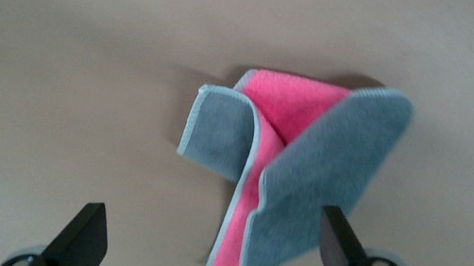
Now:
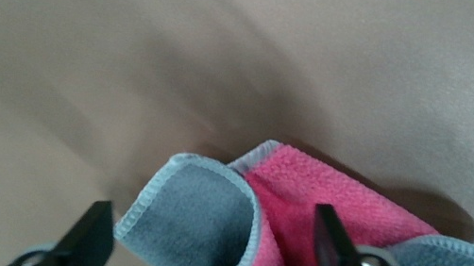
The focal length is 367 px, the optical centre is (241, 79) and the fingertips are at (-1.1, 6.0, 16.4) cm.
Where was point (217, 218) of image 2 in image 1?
[235, 124]
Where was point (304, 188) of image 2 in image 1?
[277, 89]
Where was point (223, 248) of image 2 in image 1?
[243, 141]
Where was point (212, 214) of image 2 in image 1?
[231, 122]
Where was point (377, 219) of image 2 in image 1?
[322, 95]
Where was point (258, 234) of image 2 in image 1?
[258, 121]
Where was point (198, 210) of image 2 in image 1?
[223, 122]
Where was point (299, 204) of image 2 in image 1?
[277, 99]
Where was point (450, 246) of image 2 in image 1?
[362, 95]
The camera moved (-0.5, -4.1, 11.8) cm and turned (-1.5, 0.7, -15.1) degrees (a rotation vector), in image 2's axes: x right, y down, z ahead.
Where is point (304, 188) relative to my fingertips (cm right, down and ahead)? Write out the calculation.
In image 1: (277, 89)
Lens distortion: small
Without the rotation = (277, 89) rotated by (1.5, -0.7, 15.1) degrees = (270, 88)
Shift in y = 88 - 188 = -100 px
Pixels from centre = 88 - 79 = 9 px
Depth = (focal length * move down - pixels from centre * move ahead) / shift = (367 * (-4.1) - 9 * 11.8) / (-100) = (-1504.7 - 106.2) / (-100) = -1610.9 / (-100) = 16.1 cm
Right of the camera = (x - centre x) * depth / focal length = (304 - 241) * 16.1 / 367 = 2.8 cm
Down from the camera = (y - centre y) * depth / focal length = (188 - 79) * 16.1 / 367 = 4.8 cm
Offset = (right, down, depth) - fingertips = (2.8, 4.8, 16.1) - (-1.1, 6.0, 16.4) = (3.9, -1.2, -0.3) cm
Between the fingers? maybe
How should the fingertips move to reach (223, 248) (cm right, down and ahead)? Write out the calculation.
In image 1: (243, 141)
Lens distortion: small
Without the rotation = (243, 141) rotated by (1.5, -0.7, 15.1) degrees = (224, 129)
Shift in y = 129 - 248 = -119 px
Pixels from centre = 129 - 79 = 50 px
Depth = (focal length * move down - pixels from centre * move ahead) / shift = (367 * (-4.1) - 50 * 11.8) / (-119) = (-1504.7 - 590) / (-119) = -2094.7 / (-119) = 17.6 cm
Right of the camera = (x - centre x) * depth / focal length = (223 - 241) * 17.6 / 367 = -0.9 cm
Down from the camera = (y - centre y) * depth / focal length = (248 - 79) * 17.6 / 367 = 8.1 cm
Offset = (right, down, depth) - fingertips = (-0.9, 8.1, 17.6) - (-1.1, 6.0, 16.4) = (0.2, 2.1, 1.2) cm
Between the fingers? no
